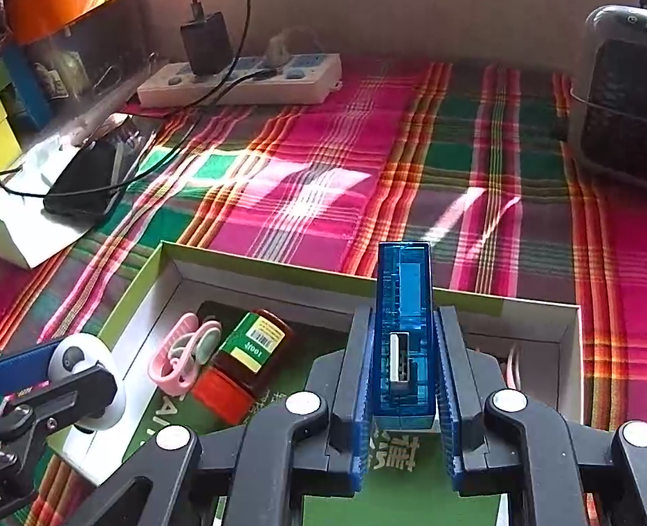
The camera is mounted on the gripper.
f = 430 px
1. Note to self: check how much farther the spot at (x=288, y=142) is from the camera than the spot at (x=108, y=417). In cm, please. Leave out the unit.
19.3
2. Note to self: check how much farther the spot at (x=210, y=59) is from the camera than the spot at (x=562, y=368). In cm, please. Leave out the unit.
25.7
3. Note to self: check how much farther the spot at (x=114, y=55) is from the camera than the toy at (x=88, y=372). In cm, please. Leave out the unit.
39.2
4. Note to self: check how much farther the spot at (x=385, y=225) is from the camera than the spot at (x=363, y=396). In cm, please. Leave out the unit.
19.3
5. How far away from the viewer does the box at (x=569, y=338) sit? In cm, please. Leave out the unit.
17.8
